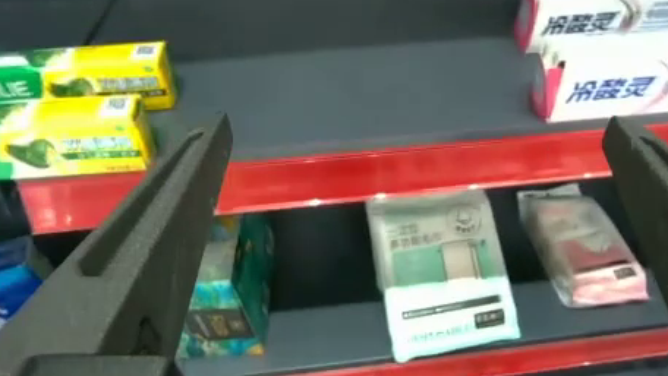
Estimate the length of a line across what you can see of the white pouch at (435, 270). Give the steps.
Actual size: about 17.8 cm
Endpoints: (377, 282), (503, 257)
Apparent size = sqrt((503 - 377)^2 + (282 - 257)^2) = 128 px
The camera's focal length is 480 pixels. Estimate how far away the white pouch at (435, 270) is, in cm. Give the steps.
Distance = focal length * actual size / apparent size = 480 * 17.8 / 128 = 66.8 cm
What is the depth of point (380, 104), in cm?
39.2
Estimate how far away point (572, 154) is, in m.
0.38
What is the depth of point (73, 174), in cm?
33.4
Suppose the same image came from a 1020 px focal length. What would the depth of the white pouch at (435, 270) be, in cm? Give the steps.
Distance = focal length * actual size / apparent size = 1020 * 17.8 / 128 = 141.8 cm
